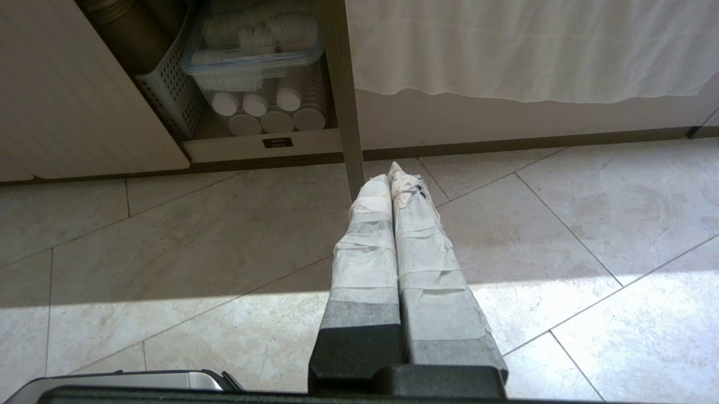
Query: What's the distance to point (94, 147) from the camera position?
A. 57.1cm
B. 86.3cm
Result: B
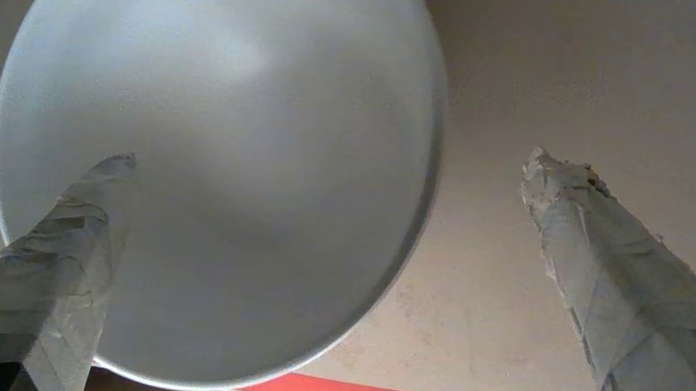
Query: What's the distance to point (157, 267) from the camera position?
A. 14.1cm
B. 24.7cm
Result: A
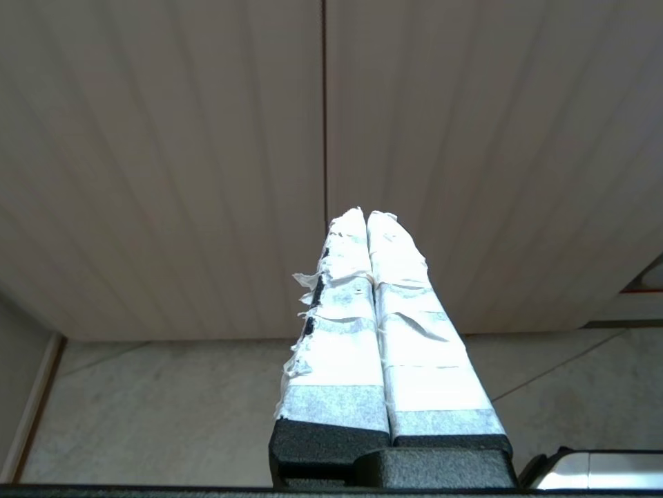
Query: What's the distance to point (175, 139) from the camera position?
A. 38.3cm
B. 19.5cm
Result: A
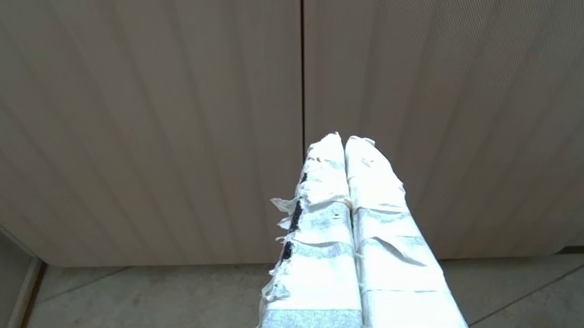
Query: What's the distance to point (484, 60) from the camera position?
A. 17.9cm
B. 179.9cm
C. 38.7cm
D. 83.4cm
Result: C
